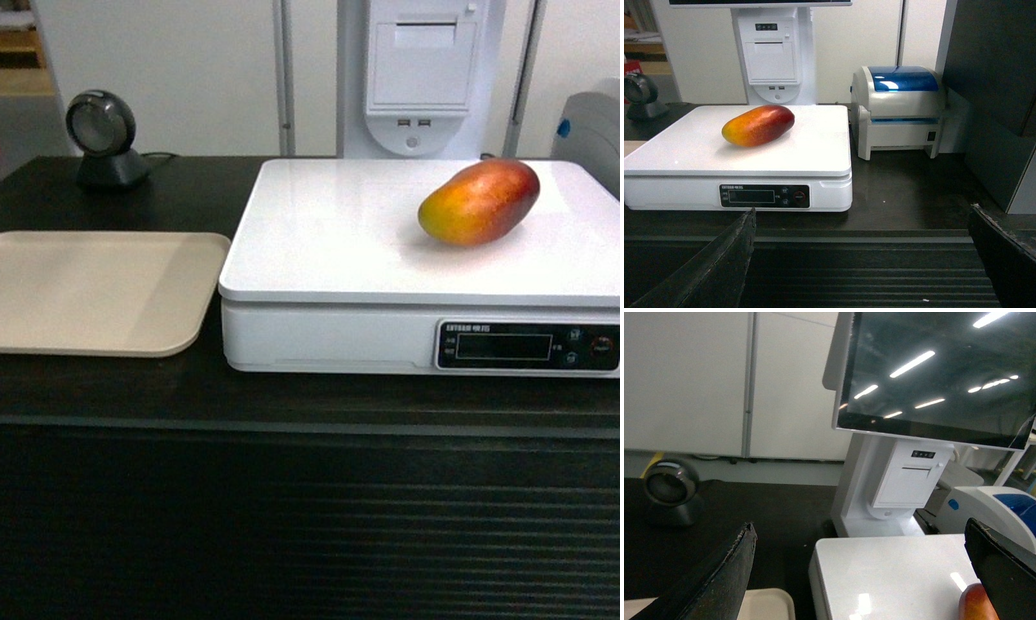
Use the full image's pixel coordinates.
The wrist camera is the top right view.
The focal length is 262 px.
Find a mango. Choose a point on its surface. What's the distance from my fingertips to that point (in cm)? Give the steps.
Where the fingertips would meet: at (858, 218), depth ~ 10.1 cm
Mango: at (758, 124), depth ~ 40.2 cm
Ahead = object depth - fingertip depth = 40.2 - 10.1 = 30.1 cm
Right of the fingertips ~ -12.8 cm
Down from the fingertips ~ -7.7 cm
Straight-line distance = sqrt(ahead**2 + right**2 + down**2) = sqrt(30.1**2 + (-12.8)**2 + (-7.7)**2) = 33.6 cm
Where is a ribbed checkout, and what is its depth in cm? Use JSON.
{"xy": [862, 269], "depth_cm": 41.9}
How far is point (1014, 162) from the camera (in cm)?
38.2
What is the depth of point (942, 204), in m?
0.44
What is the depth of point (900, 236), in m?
0.39
